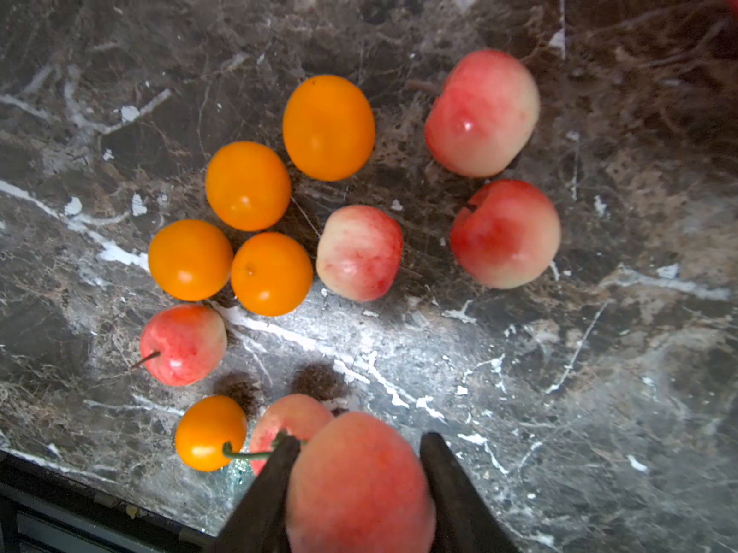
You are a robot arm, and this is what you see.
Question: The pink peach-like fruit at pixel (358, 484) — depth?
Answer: roughly 69 mm

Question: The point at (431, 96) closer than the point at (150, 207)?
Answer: yes

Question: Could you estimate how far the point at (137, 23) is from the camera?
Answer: roughly 131 mm

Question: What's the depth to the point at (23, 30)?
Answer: roughly 138 mm

